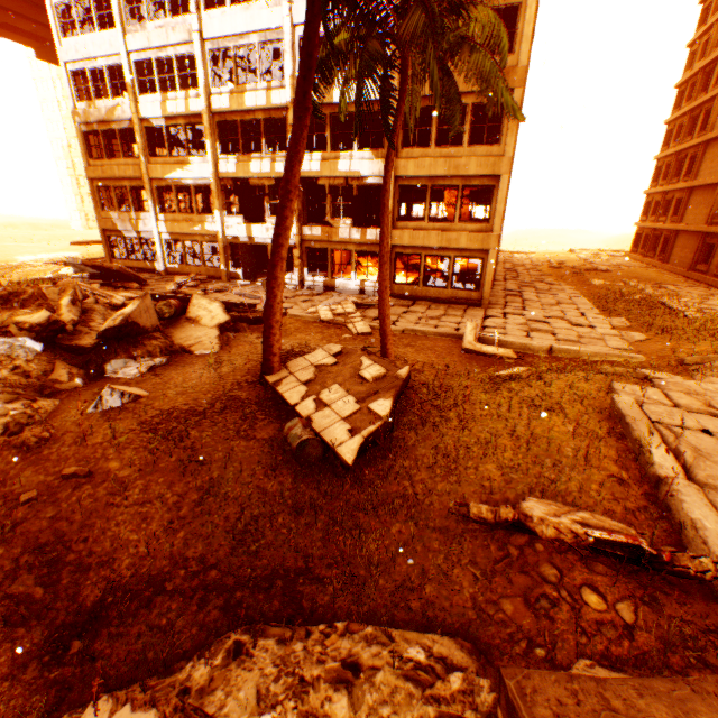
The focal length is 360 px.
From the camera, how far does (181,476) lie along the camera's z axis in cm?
583

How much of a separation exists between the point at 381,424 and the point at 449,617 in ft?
10.8

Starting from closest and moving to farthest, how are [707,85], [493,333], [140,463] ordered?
[140,463], [493,333], [707,85]

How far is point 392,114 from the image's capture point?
734 centimetres

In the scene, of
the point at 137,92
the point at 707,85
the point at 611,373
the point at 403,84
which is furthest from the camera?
the point at 707,85

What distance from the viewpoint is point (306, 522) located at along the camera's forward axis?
536 cm

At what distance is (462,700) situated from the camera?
286 cm

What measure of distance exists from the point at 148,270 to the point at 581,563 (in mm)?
27266

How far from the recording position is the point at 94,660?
355 centimetres

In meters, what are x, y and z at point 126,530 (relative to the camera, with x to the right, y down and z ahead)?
(-2.95, 2.17, 4.55)

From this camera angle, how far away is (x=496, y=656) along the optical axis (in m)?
3.42

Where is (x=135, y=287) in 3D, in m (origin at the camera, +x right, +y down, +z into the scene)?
(-11.50, -3.66, 18.45)

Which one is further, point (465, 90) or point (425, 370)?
point (465, 90)

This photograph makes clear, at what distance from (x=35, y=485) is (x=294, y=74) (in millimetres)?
18713

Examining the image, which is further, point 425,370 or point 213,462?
point 425,370

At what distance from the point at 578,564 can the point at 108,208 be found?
43471mm

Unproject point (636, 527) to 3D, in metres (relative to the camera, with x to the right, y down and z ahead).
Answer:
(3.38, 2.06, 4.37)

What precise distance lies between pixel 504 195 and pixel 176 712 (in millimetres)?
17523

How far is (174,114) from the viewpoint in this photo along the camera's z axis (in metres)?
19.3

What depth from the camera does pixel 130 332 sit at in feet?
30.1

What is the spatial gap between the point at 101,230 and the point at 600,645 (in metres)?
30.7

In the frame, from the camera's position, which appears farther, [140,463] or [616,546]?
[140,463]

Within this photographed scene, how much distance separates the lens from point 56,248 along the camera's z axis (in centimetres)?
3662
